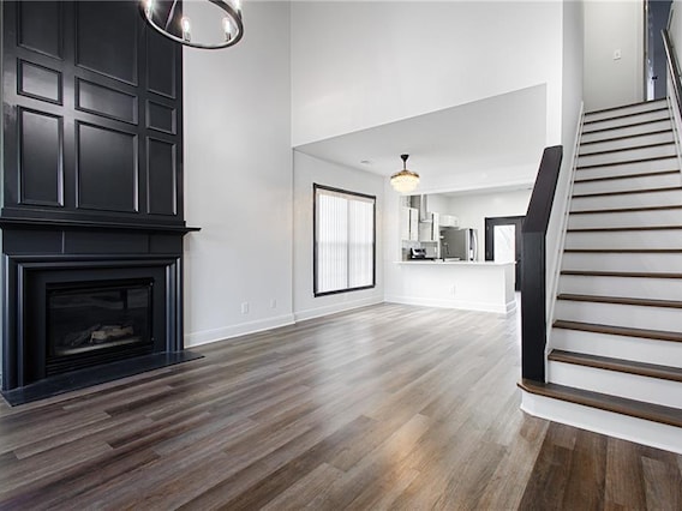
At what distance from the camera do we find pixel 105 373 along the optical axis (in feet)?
10.5

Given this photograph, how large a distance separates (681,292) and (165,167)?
4.76m

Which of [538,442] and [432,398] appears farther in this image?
[432,398]

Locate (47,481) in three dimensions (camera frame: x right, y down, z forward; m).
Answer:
(-1.45, 1.12, 1.75)

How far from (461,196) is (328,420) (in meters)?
8.96

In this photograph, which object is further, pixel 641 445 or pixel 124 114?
pixel 124 114

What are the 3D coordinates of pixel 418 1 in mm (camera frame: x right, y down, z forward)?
(911, -2978, 4122)

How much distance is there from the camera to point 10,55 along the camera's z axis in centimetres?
287

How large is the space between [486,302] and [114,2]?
21.7ft

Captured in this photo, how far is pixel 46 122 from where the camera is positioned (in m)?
3.06

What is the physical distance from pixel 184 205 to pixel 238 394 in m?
2.32

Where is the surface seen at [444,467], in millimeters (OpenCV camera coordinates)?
(543, 1106, 1833)

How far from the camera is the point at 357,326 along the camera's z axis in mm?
5162

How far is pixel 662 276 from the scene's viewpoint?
2.61 meters

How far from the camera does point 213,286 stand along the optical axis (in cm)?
438

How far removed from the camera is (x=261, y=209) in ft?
16.2

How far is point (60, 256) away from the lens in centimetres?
311

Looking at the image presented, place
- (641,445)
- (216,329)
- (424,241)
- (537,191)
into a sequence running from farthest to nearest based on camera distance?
1. (424,241)
2. (216,329)
3. (537,191)
4. (641,445)

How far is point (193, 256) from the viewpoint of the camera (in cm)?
417

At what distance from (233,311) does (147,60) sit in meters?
3.00

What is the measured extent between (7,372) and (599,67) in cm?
976

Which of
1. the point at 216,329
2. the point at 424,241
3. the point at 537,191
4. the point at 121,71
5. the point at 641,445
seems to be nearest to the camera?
the point at 641,445

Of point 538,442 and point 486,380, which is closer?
point 538,442
